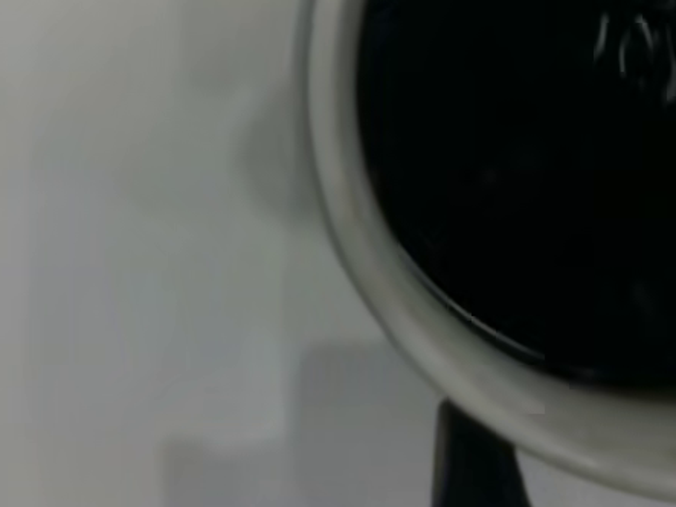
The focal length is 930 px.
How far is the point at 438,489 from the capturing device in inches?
4.03

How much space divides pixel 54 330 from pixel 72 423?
0.021 m

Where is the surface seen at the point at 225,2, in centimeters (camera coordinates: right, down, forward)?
(-2.2, -4.9, 18.0)

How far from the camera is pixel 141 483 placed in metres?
0.200

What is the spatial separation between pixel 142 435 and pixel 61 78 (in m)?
0.076

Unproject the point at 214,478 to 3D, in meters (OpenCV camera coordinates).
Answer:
(-0.026, 0.048, 0.198)

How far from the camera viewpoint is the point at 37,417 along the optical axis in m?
0.199

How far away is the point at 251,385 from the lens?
0.193 m

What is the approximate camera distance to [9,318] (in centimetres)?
19.6

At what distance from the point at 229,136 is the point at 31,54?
0.043 meters

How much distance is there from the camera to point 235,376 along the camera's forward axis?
193 millimetres

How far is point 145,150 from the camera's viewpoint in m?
0.187

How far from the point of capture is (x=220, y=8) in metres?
0.181

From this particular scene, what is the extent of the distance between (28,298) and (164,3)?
67 mm

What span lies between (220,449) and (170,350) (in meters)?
0.024

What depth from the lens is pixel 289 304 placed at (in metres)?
0.189

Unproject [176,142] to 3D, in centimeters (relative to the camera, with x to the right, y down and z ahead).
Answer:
(-3.2, -2.2, 18.6)

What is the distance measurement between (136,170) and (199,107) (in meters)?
0.018
